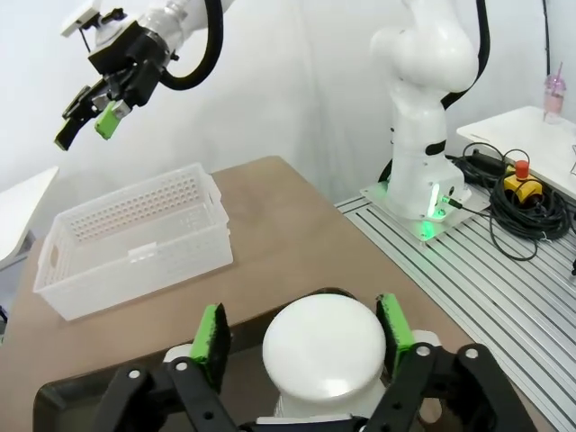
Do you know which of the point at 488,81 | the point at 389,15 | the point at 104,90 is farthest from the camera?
the point at 488,81

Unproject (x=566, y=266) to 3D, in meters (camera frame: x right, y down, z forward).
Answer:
(0.613, 0.102, 0.522)

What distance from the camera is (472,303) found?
507mm

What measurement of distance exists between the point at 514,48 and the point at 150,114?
6.895 feet

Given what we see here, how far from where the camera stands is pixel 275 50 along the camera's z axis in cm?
112.0

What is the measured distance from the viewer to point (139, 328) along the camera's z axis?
1.169ft

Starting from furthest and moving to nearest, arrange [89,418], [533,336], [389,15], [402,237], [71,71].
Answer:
1. [389,15]
2. [71,71]
3. [402,237]
4. [533,336]
5. [89,418]

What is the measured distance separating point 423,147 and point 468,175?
313 millimetres

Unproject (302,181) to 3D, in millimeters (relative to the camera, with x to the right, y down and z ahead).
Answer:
(28, -71, 590)

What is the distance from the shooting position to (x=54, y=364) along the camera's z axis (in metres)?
0.312

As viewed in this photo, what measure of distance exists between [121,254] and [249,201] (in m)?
0.233

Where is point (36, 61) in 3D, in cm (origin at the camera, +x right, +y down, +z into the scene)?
(-81.7, -51.7, 74.0)

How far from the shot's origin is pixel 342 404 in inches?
4.17

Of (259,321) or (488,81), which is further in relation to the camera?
(488,81)

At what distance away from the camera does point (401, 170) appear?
2.251 ft

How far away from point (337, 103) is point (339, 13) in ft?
1.298

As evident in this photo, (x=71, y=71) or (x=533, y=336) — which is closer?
(x=533, y=336)

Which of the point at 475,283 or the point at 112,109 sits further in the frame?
the point at 475,283

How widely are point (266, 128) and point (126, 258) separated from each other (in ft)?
3.362

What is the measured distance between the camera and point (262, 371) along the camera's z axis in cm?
29.6

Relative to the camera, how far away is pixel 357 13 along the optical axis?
114.7 cm

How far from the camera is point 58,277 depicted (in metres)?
0.416

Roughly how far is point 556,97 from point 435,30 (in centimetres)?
89.0
